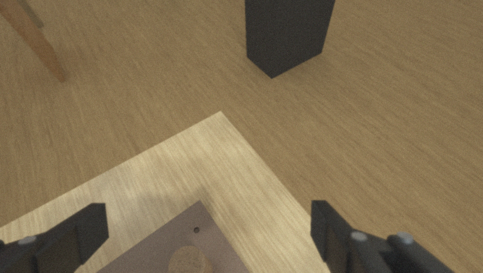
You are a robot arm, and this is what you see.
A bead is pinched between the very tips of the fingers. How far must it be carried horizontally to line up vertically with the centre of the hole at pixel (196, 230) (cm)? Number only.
6.0
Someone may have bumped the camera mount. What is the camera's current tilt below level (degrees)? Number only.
55
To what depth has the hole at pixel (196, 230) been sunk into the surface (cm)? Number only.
0.5
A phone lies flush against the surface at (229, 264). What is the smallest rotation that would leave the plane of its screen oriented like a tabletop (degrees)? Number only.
0
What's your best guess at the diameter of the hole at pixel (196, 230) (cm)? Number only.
0.7
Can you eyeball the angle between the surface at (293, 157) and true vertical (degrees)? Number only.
90
